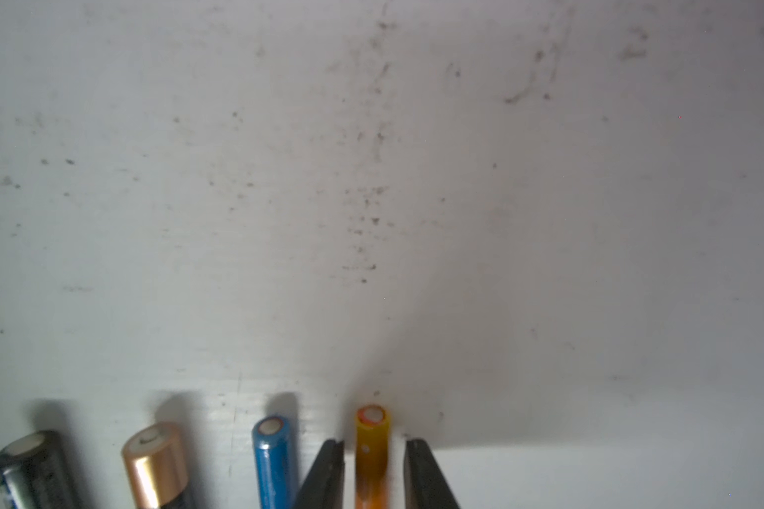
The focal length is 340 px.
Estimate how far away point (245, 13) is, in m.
0.08
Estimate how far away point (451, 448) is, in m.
0.10
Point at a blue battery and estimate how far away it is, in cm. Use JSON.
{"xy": [271, 432], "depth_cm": 9.3}
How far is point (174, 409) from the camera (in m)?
0.10
